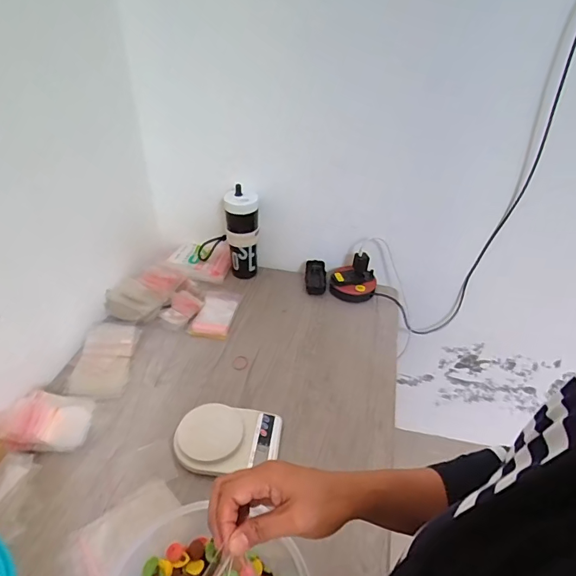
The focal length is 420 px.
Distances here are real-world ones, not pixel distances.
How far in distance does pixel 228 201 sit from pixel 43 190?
0.487 m

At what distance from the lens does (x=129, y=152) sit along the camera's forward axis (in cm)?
104.4

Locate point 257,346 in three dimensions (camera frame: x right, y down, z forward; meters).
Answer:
(-0.067, 0.129, 0.937)

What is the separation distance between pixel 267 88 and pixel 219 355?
535 mm

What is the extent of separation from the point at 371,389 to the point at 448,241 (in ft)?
1.409

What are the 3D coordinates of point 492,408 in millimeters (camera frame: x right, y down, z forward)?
(658, 387, 1362)

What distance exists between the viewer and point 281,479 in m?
0.360

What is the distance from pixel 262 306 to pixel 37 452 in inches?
21.39

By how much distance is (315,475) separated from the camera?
1.232ft

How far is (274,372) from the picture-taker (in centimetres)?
88.3

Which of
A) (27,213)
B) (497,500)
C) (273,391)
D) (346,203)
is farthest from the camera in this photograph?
(27,213)

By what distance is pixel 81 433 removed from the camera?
0.742 m

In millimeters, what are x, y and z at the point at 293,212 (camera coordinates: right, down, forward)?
(13, -188, 1055)

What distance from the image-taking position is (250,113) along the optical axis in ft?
2.679

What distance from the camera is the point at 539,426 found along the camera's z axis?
30.8 cm

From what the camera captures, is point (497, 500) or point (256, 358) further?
point (256, 358)

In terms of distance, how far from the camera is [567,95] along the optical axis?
75.6cm

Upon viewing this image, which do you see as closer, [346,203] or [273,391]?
[273,391]

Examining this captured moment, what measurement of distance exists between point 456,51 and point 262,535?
1.875 ft

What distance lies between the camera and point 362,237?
42.17 inches

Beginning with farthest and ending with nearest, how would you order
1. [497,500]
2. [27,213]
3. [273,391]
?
[27,213]
[273,391]
[497,500]

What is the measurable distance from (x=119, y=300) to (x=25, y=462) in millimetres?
382

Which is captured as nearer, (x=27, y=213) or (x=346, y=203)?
(x=346, y=203)
